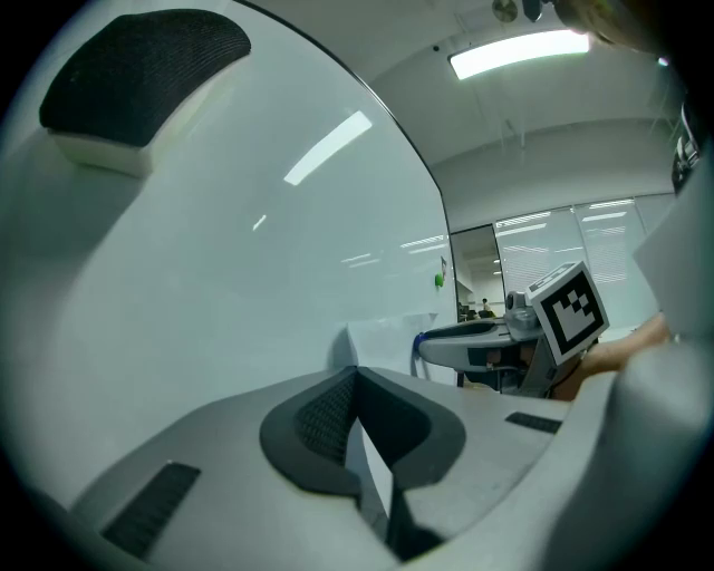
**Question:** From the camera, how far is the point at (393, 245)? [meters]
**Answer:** 0.184

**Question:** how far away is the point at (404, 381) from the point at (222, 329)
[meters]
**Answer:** 0.092

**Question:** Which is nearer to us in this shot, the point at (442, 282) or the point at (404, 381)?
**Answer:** point at (404, 381)

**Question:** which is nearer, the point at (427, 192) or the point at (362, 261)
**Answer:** point at (362, 261)

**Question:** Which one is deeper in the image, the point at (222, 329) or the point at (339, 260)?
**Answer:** point at (339, 260)

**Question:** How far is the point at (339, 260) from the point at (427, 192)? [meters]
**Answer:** 0.377

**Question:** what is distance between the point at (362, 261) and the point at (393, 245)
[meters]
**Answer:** 0.064

